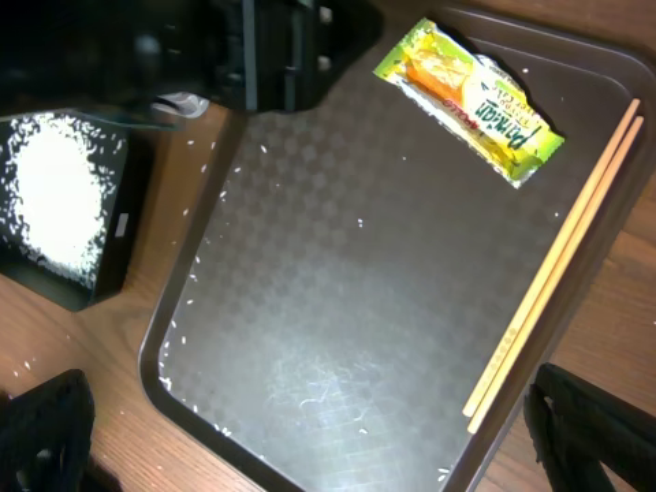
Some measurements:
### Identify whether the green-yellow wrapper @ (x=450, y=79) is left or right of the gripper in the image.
My answer: right.

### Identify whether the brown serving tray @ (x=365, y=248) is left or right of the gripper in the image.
My answer: right.

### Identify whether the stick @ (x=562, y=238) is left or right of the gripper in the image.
My answer: right.

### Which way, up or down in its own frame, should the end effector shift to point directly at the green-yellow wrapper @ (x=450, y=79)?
Move up.

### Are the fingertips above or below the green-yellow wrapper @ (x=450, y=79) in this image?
The fingertips appear below the green-yellow wrapper @ (x=450, y=79) in the image.

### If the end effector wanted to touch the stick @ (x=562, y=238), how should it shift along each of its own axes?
In gripper coordinates, the offset from the fingertips to the stick @ (x=562, y=238) is 17.6 cm to the right, 5.0 cm down and 20.5 cm forward.

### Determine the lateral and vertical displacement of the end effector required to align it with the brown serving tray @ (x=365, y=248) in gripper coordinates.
The gripper should go 4.9 cm to the right and 7.8 cm down.

